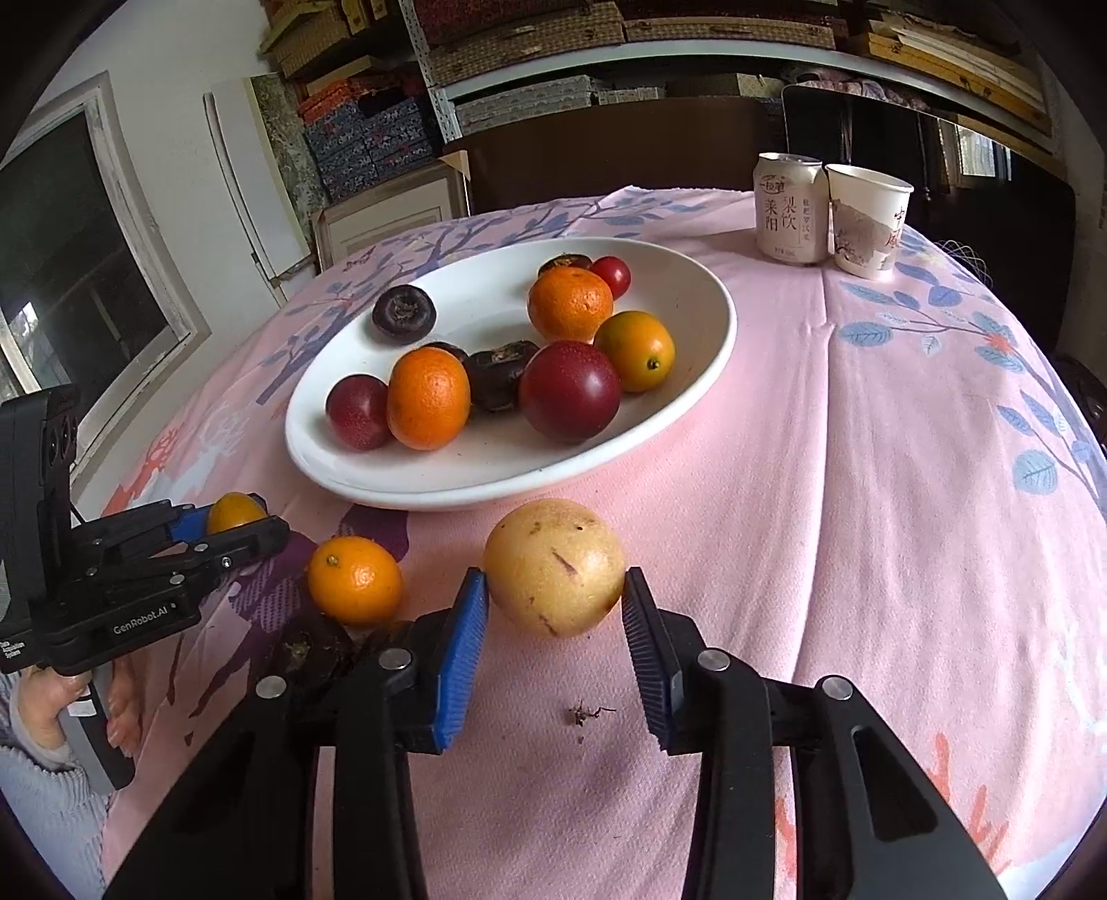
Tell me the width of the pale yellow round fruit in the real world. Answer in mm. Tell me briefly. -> Probably around 40mm.
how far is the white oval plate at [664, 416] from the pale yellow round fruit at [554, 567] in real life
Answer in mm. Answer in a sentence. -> They're about 66mm apart.
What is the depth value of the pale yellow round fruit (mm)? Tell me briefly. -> About 108mm.
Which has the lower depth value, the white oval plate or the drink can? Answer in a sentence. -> It's the white oval plate.
